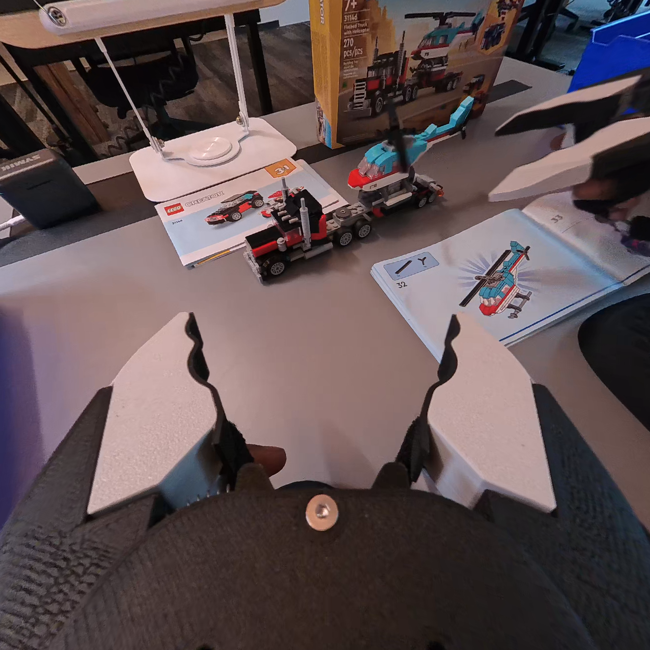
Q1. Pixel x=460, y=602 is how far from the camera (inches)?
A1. about 1.6 in

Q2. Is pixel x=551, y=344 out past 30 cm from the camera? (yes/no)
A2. no

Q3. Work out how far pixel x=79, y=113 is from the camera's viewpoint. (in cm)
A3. about 182.5 cm

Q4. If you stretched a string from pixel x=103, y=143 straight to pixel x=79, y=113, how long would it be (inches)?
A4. about 7.0 in

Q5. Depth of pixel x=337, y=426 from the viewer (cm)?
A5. about 20.0 cm

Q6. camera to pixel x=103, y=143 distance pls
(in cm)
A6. about 196.0 cm

